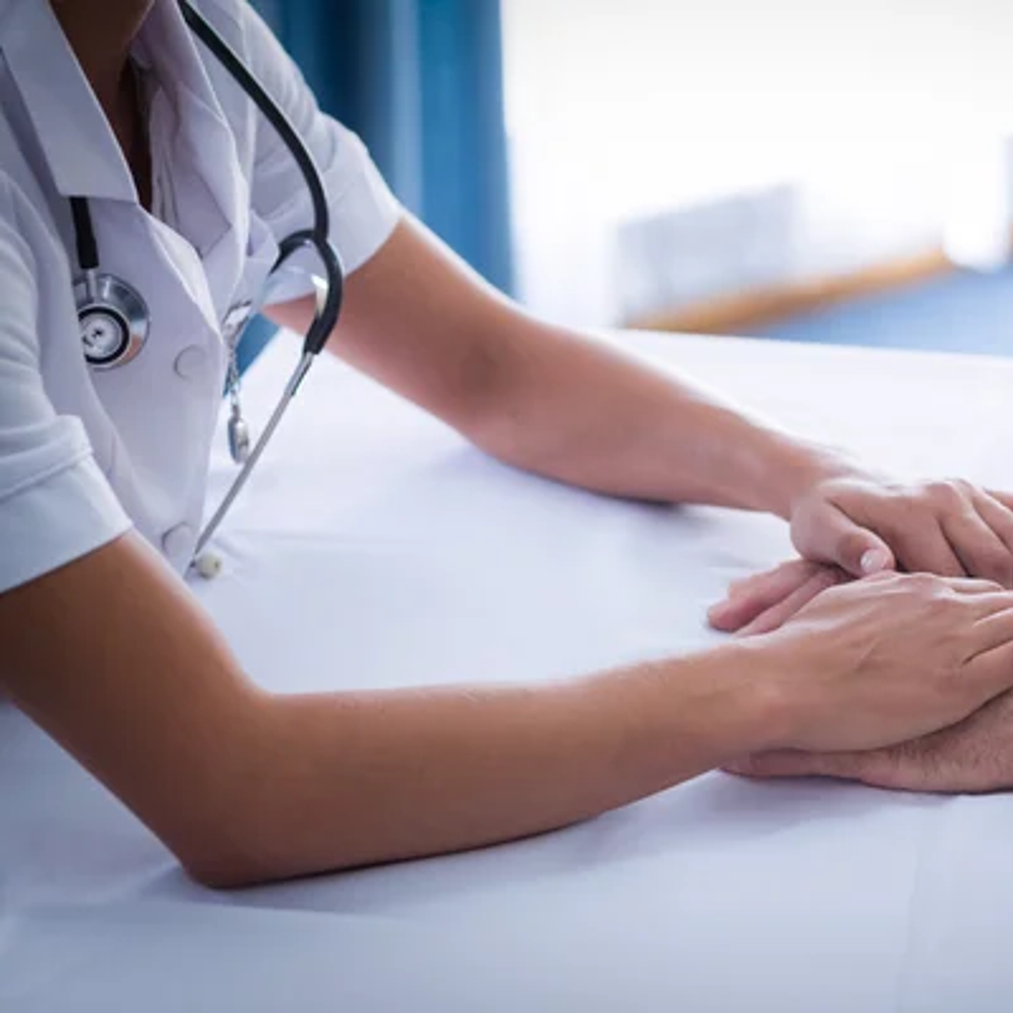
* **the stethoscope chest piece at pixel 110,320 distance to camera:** 114.6 centimetres.
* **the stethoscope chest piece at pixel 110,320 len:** 4.6 centimetres.
